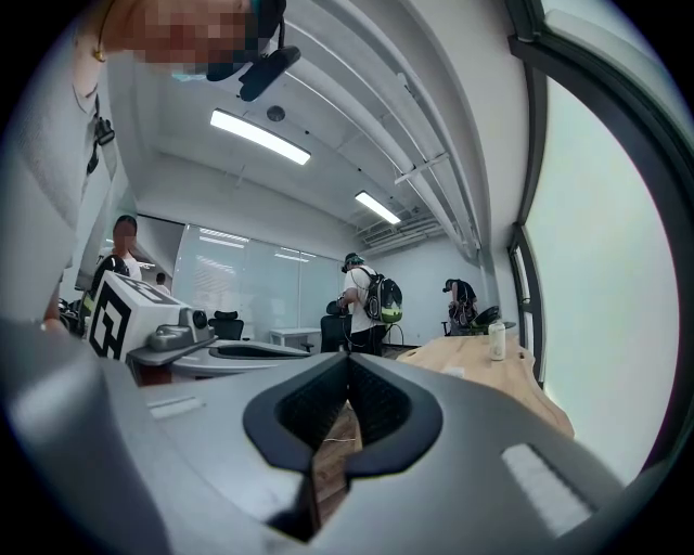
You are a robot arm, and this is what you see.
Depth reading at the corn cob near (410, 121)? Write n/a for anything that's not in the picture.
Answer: n/a
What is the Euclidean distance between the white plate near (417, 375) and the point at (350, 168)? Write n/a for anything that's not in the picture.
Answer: n/a
